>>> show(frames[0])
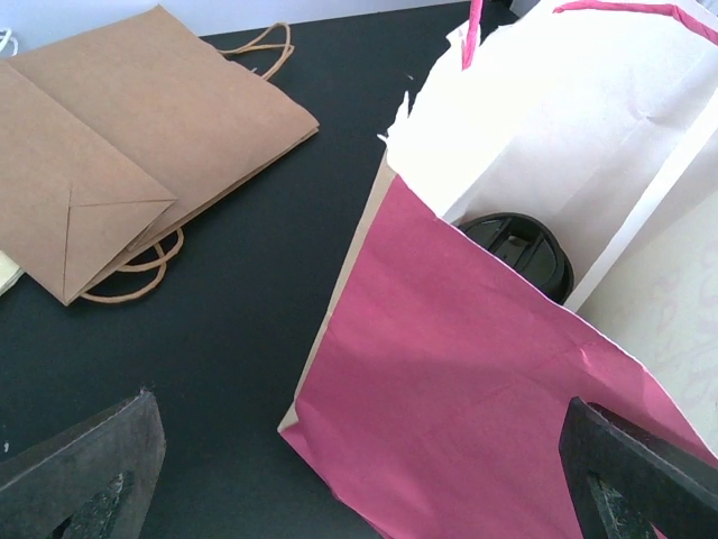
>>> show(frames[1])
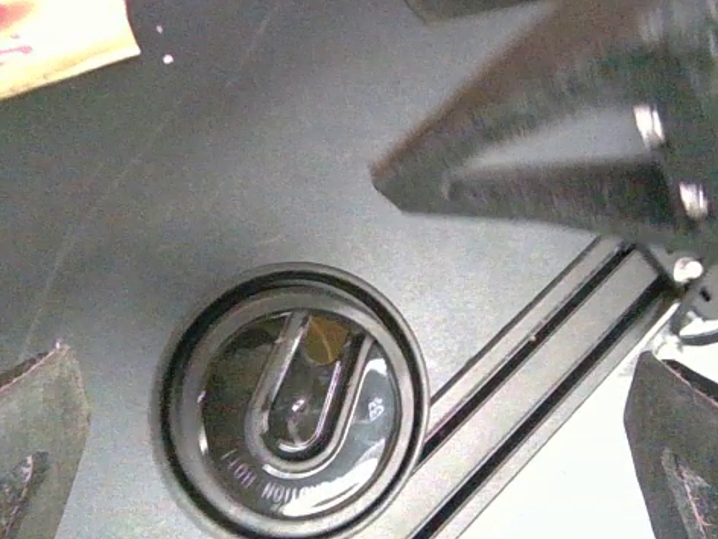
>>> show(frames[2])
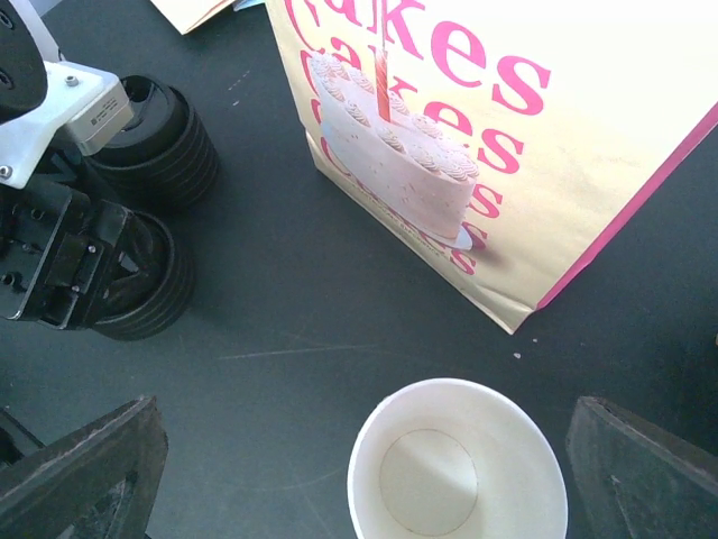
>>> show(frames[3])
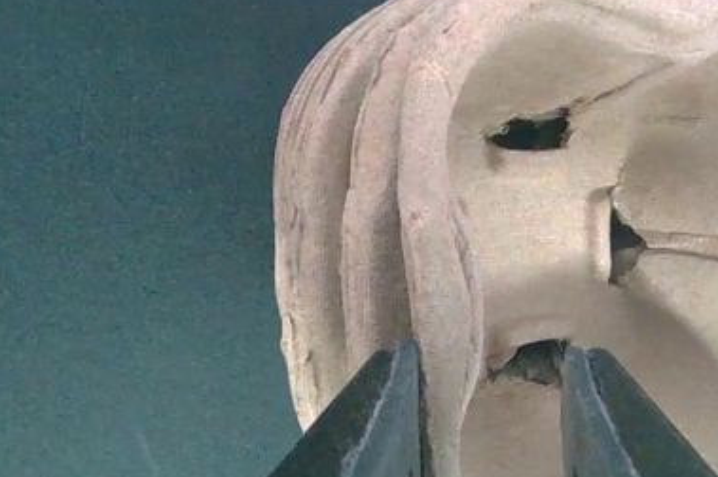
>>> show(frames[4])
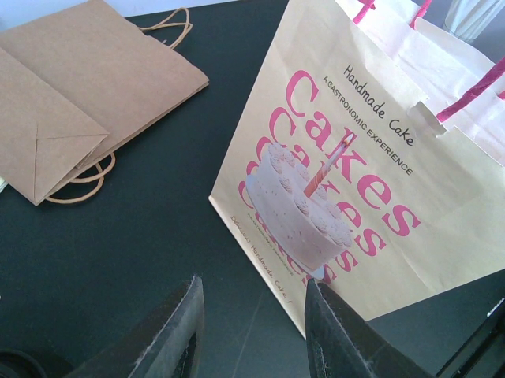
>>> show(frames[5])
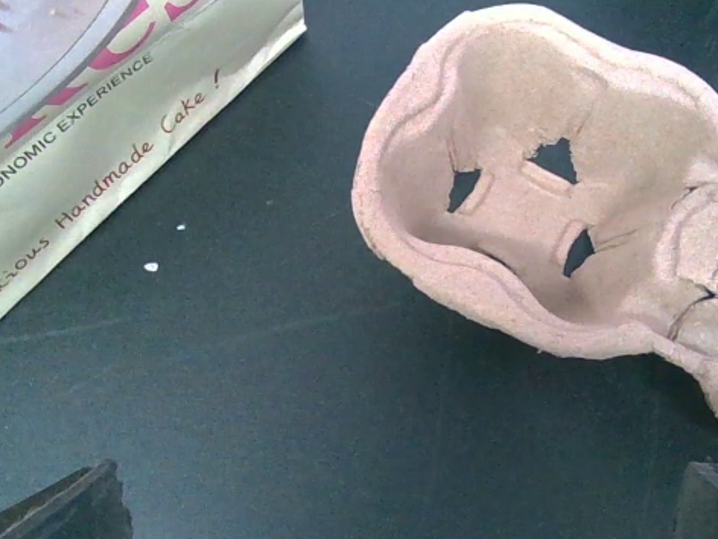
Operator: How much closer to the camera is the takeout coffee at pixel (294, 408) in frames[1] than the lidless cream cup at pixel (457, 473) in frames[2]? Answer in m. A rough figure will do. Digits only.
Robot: 0.10
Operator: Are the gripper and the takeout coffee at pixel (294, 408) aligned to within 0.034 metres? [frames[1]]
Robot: No.
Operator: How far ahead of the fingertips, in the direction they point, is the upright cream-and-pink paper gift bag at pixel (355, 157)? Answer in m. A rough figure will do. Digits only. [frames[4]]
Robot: 0.11
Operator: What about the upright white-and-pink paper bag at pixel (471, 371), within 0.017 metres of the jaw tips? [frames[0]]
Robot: No.
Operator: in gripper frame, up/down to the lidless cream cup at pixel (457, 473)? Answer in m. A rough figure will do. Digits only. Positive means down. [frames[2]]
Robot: 0.16
